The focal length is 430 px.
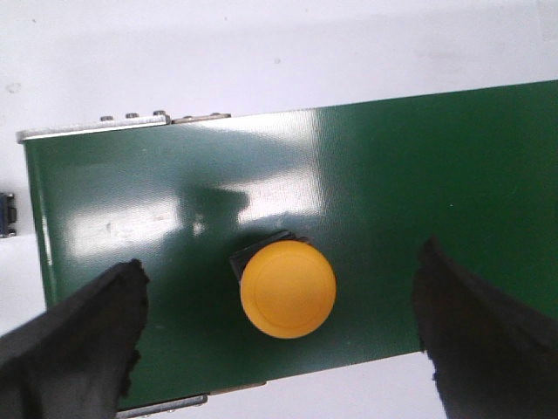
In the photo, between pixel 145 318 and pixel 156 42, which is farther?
pixel 156 42

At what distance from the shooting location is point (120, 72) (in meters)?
0.297

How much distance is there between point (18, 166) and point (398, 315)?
260 mm

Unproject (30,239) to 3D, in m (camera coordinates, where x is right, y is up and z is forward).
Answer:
(-0.167, -0.033, 0.288)

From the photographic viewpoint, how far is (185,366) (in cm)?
23.2

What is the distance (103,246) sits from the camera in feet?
0.754

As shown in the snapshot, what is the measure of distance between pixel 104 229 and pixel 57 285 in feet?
0.124

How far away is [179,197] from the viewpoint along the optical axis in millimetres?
235

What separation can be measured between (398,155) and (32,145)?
0.199 meters

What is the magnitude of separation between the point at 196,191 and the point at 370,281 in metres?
0.111

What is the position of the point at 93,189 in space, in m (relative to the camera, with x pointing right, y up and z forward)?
(-0.099, 0.000, 0.229)

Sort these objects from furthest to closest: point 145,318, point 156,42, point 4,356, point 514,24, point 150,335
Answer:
point 514,24
point 156,42
point 150,335
point 145,318
point 4,356

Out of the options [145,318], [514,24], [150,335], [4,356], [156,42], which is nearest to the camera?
[4,356]

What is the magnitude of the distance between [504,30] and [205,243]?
284mm

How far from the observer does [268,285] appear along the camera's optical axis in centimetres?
15.8

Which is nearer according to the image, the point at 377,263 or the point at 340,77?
the point at 377,263

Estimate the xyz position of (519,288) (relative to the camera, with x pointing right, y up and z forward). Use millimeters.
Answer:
(143, -59, 258)

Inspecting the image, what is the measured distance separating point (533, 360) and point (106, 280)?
88mm

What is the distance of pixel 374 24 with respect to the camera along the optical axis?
0.323 metres

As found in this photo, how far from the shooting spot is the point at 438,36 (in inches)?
12.96

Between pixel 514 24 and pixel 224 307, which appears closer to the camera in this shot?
pixel 224 307

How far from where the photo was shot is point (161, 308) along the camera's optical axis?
23.2 cm

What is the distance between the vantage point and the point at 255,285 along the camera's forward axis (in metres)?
0.158
